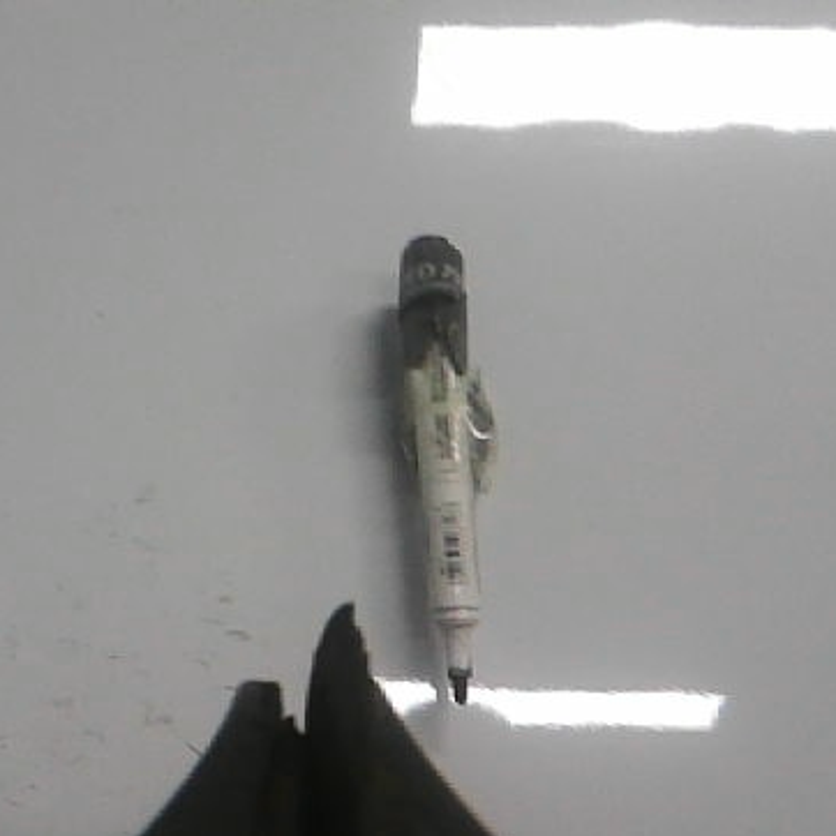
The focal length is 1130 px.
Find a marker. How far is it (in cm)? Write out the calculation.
Pixel: (446, 414)
Endpoints: (437, 235), (468, 689)
Apparent size = √((468 - 437)² + (689 - 235)²) = 455 px
Physical size ≈ 13.4 cm
Distance = focal length × physical size / apparent size = 1130 × 13.4 / 455 = 33.3 cm
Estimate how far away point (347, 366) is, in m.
0.358
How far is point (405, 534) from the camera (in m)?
0.348
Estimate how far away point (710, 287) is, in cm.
36.6
